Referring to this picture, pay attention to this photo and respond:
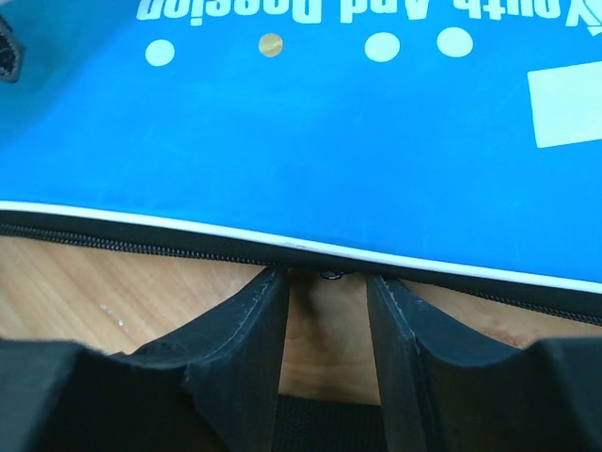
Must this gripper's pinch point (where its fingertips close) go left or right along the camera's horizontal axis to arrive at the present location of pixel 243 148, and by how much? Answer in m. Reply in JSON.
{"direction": "left", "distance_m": 0.025}

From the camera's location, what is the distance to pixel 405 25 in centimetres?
13.6

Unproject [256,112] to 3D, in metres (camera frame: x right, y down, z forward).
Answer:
(-0.015, -0.038, 0.137)

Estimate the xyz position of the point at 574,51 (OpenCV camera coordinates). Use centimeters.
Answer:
(9.0, -5.8, 12.5)

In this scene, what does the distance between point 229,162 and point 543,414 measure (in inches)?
4.52

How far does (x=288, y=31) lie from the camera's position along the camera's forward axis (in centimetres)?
14.1

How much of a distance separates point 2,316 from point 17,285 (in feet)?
0.042

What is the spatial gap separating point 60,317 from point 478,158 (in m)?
0.167

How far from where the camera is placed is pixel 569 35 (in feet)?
0.415

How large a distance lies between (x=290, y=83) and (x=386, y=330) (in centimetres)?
8.6

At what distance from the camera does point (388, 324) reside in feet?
0.359

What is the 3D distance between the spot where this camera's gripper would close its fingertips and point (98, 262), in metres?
0.090

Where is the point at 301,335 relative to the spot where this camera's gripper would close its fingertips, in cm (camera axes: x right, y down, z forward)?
(-0.6, 2.3, 0.1)

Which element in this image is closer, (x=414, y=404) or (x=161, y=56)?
(x=414, y=404)

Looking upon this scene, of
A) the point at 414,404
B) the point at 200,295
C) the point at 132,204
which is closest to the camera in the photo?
the point at 414,404

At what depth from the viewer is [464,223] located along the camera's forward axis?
119 millimetres

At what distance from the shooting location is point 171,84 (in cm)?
14.3

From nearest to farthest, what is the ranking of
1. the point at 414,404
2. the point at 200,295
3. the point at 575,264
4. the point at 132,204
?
the point at 414,404, the point at 575,264, the point at 132,204, the point at 200,295

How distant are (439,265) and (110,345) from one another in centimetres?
12.7

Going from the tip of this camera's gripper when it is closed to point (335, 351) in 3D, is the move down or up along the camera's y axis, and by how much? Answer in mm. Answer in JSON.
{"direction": "down", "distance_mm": 29}

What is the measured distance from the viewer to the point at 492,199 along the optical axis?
11.9 centimetres

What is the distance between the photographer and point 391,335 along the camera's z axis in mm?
102

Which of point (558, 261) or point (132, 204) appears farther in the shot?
point (132, 204)

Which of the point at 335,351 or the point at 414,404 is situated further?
the point at 335,351

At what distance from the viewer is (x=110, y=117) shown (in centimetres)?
14.3

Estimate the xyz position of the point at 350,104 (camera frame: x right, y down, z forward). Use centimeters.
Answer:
(1.7, -4.0, 13.3)

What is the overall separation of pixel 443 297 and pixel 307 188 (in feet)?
0.214
